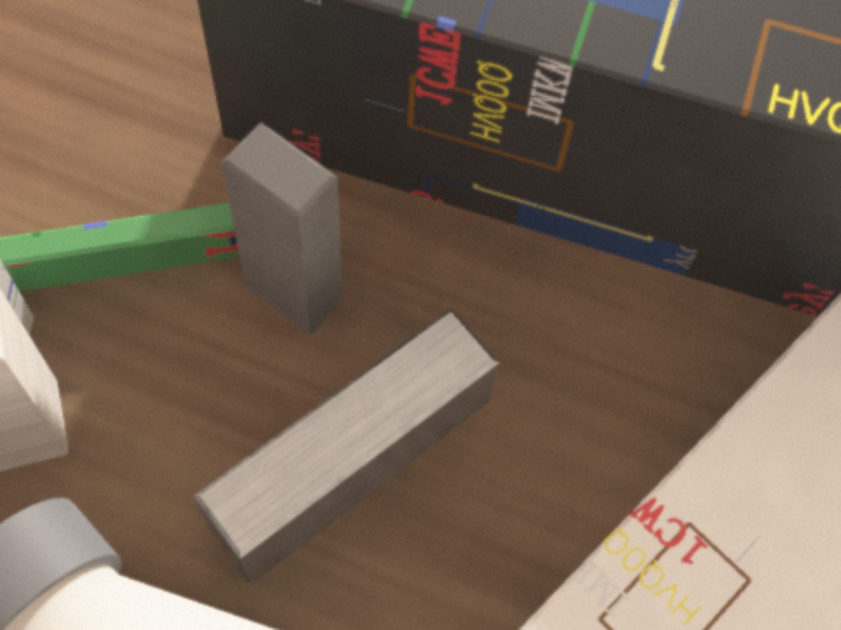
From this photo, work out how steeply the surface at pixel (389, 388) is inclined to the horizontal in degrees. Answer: 0
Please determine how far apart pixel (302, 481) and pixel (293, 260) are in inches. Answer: 1.6
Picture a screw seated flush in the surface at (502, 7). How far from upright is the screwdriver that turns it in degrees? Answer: 0
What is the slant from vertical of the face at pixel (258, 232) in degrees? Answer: 0
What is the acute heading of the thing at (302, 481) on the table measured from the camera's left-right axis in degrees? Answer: 39
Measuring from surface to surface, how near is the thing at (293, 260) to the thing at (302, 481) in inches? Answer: 0.8
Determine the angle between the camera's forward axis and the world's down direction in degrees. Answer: 23
